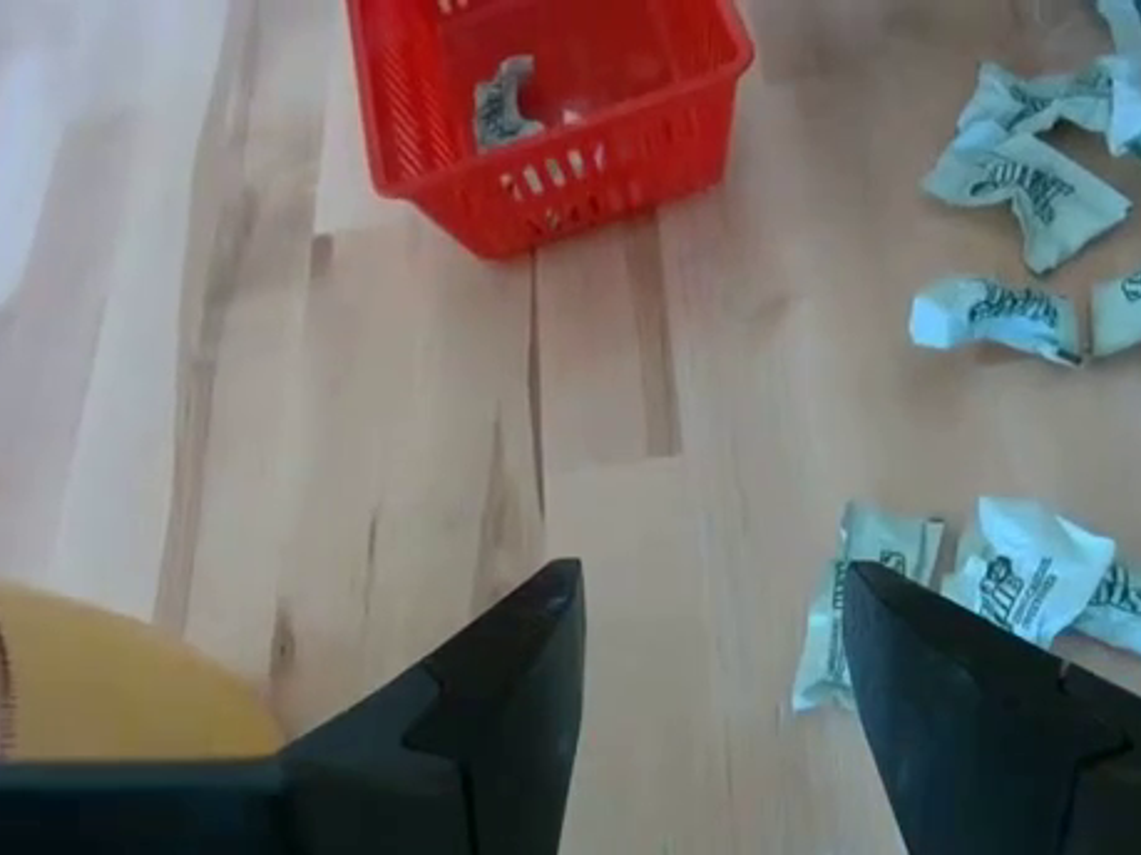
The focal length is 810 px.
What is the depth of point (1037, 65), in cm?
26.6
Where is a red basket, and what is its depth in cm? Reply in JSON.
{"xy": [645, 60], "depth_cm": 29.9}
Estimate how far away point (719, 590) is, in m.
0.222
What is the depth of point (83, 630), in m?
0.169
